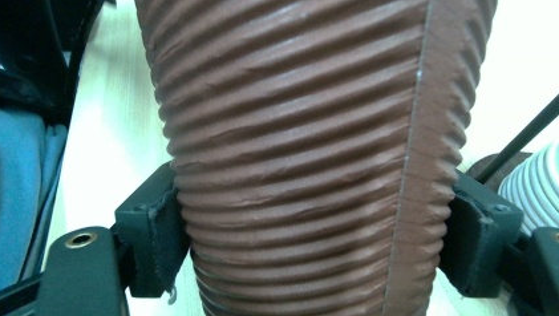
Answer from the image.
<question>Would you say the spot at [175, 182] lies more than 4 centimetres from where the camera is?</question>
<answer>yep</answer>
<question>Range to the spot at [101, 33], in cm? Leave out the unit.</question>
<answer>32.1</answer>
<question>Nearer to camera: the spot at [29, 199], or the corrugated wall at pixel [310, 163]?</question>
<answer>corrugated wall at pixel [310, 163]</answer>
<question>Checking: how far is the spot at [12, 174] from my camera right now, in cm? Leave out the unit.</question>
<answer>19.4</answer>
